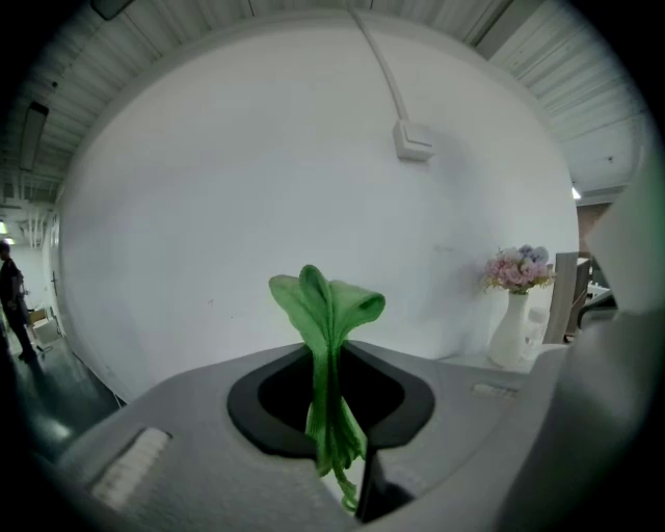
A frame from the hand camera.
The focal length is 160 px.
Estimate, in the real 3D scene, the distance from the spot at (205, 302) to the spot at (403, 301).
0.494m
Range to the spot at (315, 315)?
0.102m
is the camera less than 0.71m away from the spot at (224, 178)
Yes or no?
yes
